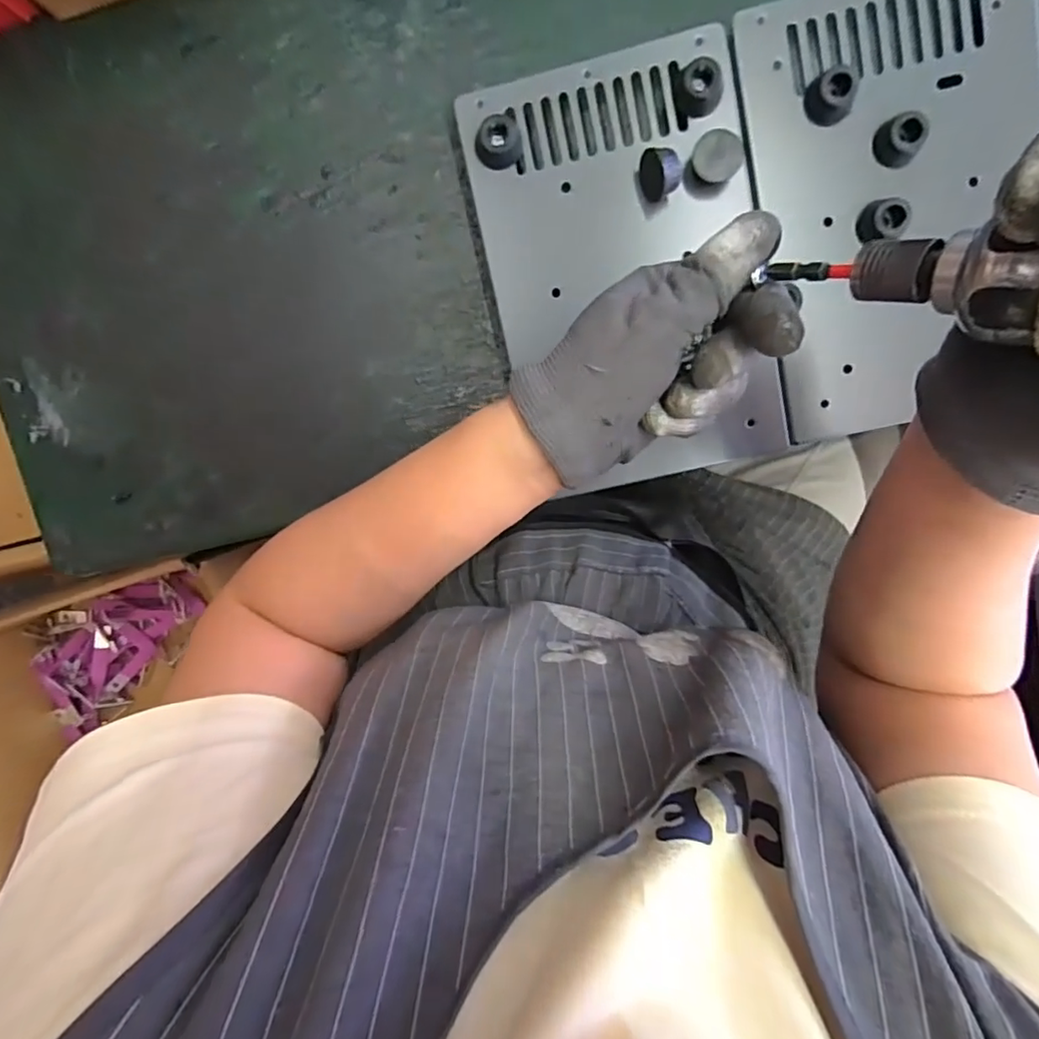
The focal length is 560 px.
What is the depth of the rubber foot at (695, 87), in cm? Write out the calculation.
Opposite edges: (698, 57), (698, 118)
Actual span: about 3.2 cm
Span in pixels = 118 - 57 = 61 px
Distance = focal length * actual span / span in pixels = 560 * 3.2 / 61 = 29.4 cm
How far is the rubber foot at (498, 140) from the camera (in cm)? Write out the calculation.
Opposite edges: (498, 113), (498, 170)
Actual span: about 3.1 cm
Span in pixels = 170 - 113 = 57 px
Distance = focal length * actual span / span in pixels = 560 * 3.1 / 57 = 30.5 cm
